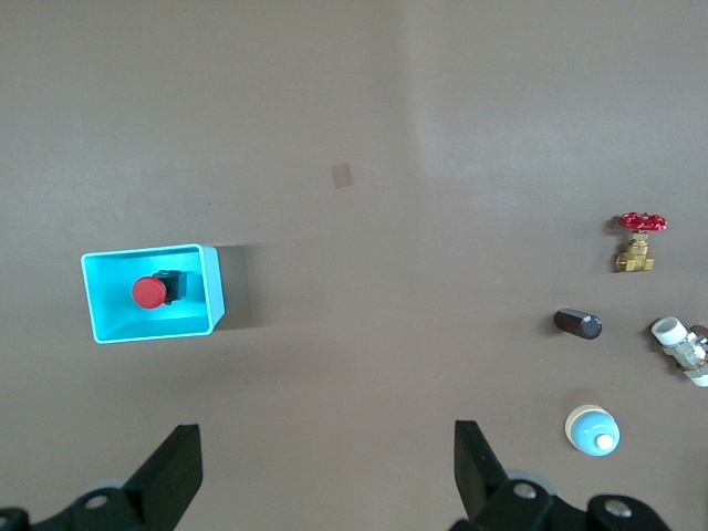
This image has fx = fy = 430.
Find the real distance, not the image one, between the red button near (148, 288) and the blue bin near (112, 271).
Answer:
I get 92 mm.
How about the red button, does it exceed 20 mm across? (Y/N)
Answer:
Y.
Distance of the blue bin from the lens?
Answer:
Maybe 542 mm.
